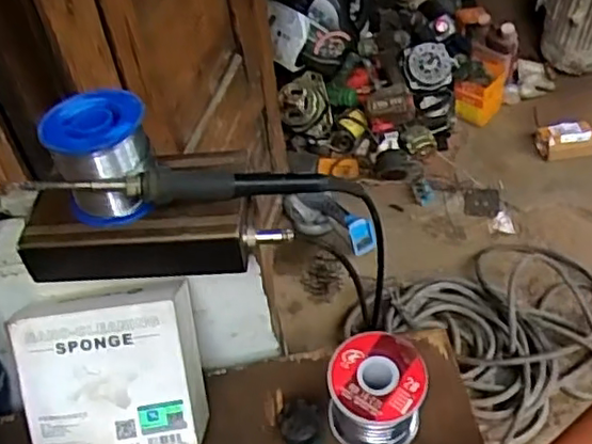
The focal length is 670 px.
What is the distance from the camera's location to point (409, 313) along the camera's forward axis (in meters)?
1.174

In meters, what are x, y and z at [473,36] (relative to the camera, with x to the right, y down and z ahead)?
(0.308, -0.322, 1.166)

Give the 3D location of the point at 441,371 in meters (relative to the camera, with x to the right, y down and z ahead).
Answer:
(0.103, 0.106, 0.477)

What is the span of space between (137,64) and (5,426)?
393mm

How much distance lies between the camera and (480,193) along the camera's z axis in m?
1.282

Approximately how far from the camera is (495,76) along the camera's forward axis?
121.4cm

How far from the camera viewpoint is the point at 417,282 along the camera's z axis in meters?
1.244

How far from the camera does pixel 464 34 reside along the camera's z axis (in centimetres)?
122.2

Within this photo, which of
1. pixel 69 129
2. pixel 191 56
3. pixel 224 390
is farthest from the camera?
pixel 191 56

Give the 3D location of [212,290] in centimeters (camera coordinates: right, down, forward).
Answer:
(-5.8, 4.8, 47.1)

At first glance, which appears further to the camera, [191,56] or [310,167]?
[310,167]

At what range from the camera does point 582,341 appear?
3.740 ft

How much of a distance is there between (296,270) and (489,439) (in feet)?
1.435

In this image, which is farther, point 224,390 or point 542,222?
point 542,222

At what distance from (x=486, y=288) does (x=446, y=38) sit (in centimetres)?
44.5

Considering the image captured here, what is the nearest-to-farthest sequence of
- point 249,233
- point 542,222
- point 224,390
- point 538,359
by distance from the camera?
point 249,233
point 224,390
point 538,359
point 542,222

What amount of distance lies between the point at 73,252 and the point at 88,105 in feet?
0.290

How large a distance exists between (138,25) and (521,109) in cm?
85.0

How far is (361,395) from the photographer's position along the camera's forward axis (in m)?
0.414

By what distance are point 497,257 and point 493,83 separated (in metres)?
0.318

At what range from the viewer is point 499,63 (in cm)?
119.8

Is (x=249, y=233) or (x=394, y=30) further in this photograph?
(x=394, y=30)

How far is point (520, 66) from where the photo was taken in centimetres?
126.7
